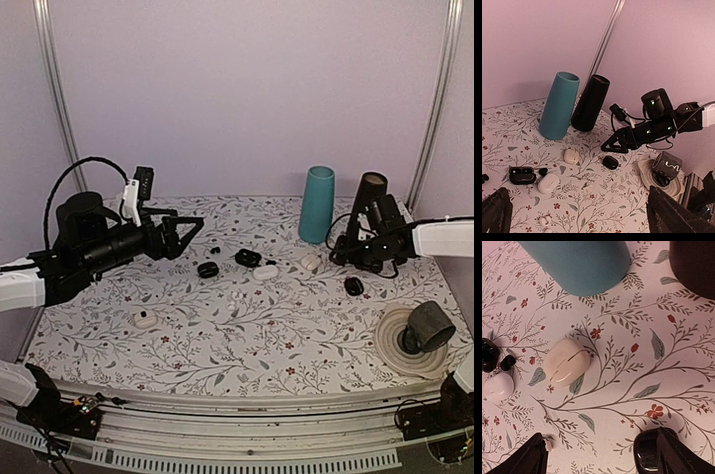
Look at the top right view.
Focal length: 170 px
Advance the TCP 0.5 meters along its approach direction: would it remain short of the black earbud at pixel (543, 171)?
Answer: no
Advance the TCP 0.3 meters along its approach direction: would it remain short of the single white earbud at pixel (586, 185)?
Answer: no
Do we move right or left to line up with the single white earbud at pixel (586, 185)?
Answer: right
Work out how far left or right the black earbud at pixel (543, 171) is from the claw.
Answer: left 96 millimeters
